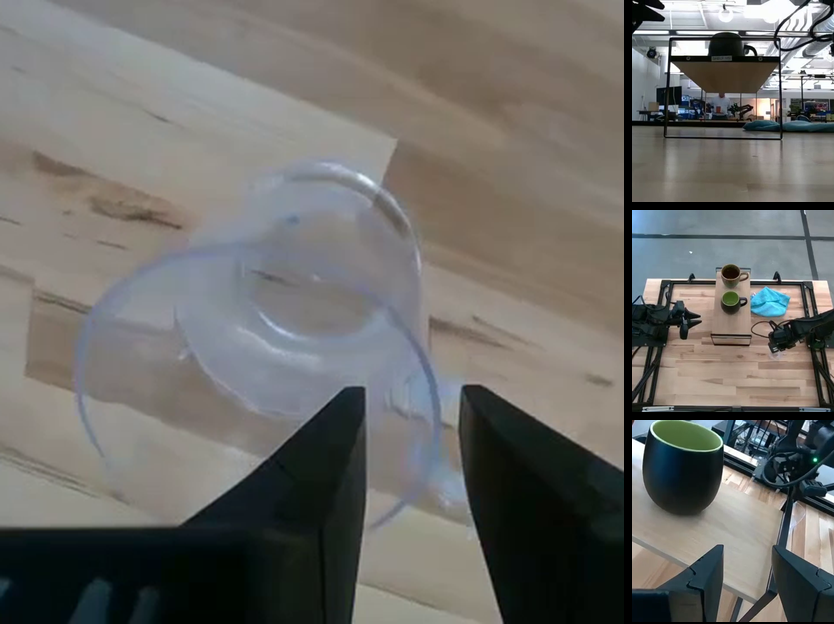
As for the point at (352, 531) and the point at (295, 152), the farther away is the point at (295, 152).
Of the point at (127, 217) and the point at (342, 396), the one in front from the camera's view is the point at (342, 396).
Relative to the camera, the point at (281, 320) sits at a depth of 8in.
In this image, the depth of the point at (6, 305) is roughly 8in.
Judging by eye, the point at (102, 196) is 7in from the camera.
The distance separating the point at (6, 305) and the point at (352, 531) is roughly 7in.
